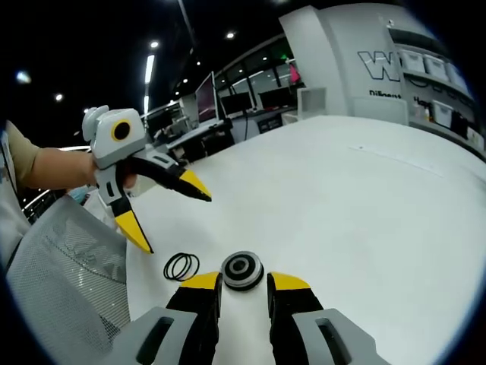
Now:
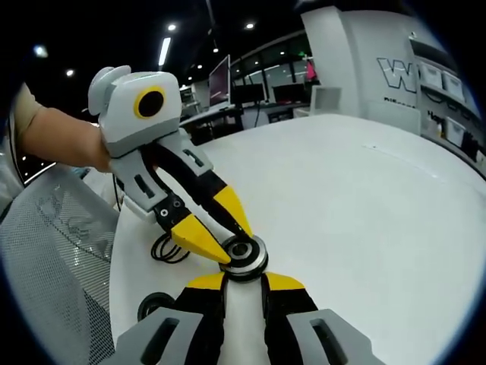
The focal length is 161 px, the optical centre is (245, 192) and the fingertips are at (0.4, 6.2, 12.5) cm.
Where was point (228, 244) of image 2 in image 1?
[229, 261]
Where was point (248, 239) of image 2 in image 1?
[246, 255]
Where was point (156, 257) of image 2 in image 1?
[169, 277]
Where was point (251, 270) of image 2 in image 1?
[249, 282]
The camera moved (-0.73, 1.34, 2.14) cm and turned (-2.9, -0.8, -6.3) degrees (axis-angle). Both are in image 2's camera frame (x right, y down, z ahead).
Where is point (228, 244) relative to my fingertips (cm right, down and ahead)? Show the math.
Match in image 1: (229, 261)
Lens distortion: small
Corrected for the turn = (229, 261) rotated by (2.9, 0.8, 6.3) degrees = (225, 249)
Shift in y = 249 − 244 = 5 px, too small to triangulate
Depth by eye ≈ 13.3 cm
Right of the camera = (x − centre x) × depth / focal length = (228 − 245) × 13.3 / 161 = -1.4 cm
Down from the camera = (y − centre y) × depth / focal length = (244 − 192) × 13.3 / 161 = 4.3 cm
From the fingertips = (right, down, depth) − fingertips = (-1.4, 4.3, 13.3) − (0.4, 6.2, 12.5) = (-1.8, -1.9, 0.8) cm
Would the fingertips close on that exact spot? maybe
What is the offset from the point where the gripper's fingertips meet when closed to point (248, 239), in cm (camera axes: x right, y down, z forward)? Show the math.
Match in image 1: (246, 255)
Lens distortion: small
Corrected for the turn = (246, 255) rotated by (2.9, 0.8, 6.3) degrees = (242, 246)
Shift in y = 246 − 239 = 7 px, too small to triangulate
Depth by eye ≈ 13.4 cm
Right of the camera = (x − centre x) × depth / focal length = (248 − 245) × 13.4 / 161 = 0.2 cm
Down from the camera = (y − centre y) × depth / focal length = (239 − 192) × 13.4 / 161 = 3.9 cm
From the fingertips = (right, down, depth) − fingertips = (0.2, 3.9, 13.4) − (0.4, 6.2, 12.5) = (-0.2, -2.3, 0.9) cm
Would the fingertips close on that exact spot? no
